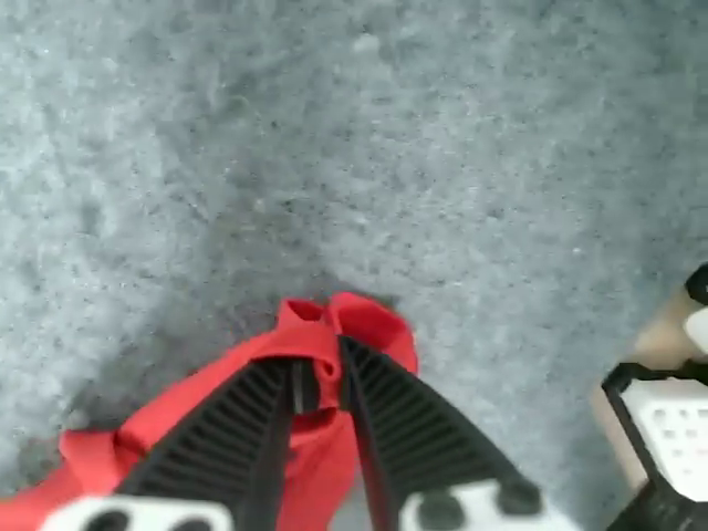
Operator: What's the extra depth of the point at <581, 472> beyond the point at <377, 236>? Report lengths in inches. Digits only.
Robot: 1.3
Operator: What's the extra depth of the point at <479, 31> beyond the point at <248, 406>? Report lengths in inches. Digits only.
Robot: 2.7
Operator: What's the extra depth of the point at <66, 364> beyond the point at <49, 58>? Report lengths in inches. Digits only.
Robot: 1.5
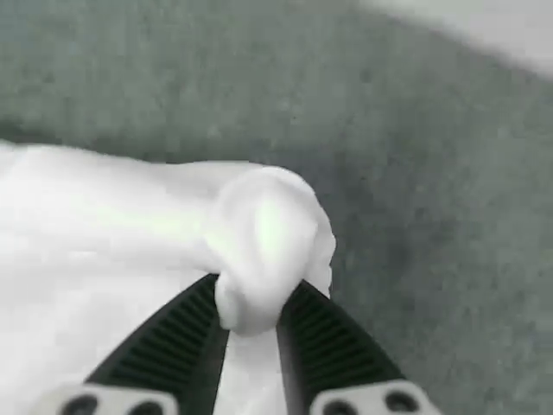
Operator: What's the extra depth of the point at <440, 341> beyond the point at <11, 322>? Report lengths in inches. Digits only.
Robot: 2.2
